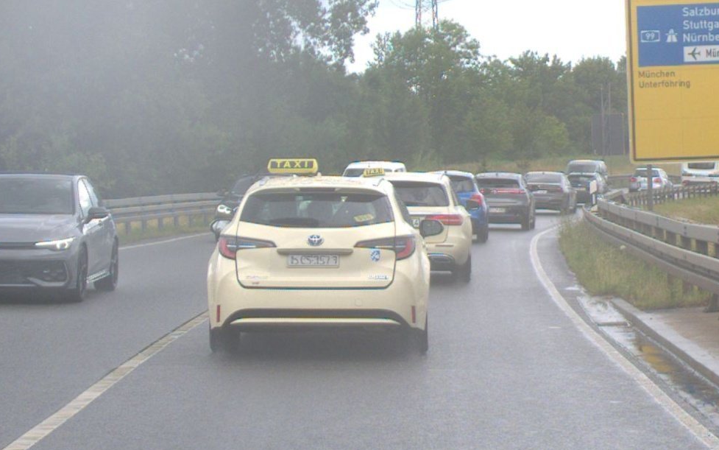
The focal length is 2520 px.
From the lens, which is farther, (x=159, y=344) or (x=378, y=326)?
(x=159, y=344)

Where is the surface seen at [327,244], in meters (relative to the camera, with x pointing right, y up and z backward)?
(-0.24, -0.15, -19.15)

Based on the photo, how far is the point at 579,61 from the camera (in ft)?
179

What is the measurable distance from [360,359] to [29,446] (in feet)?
19.9

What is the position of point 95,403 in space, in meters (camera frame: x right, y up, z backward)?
(-1.70, -1.14, -16.27)

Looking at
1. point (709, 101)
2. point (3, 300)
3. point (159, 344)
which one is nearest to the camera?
point (159, 344)

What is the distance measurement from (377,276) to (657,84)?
36.0 m

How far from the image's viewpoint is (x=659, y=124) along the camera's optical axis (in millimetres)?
54471

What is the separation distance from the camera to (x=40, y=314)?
25638 millimetres

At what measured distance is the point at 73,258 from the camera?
2816cm

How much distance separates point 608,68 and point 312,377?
36712 mm

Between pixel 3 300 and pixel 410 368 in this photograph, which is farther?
pixel 3 300

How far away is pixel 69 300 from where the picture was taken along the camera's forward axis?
28786 mm

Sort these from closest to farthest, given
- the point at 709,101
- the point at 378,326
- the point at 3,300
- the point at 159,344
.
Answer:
the point at 378,326, the point at 159,344, the point at 3,300, the point at 709,101

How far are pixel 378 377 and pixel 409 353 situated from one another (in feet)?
7.30

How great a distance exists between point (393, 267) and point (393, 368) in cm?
77

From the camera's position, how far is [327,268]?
19.2 m

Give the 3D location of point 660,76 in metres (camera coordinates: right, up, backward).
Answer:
(6.50, 3.17, -54.40)

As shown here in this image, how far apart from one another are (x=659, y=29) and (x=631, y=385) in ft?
122

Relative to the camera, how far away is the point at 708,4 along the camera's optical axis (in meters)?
54.2

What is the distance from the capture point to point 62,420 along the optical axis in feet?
49.8

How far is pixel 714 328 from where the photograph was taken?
22497 millimetres
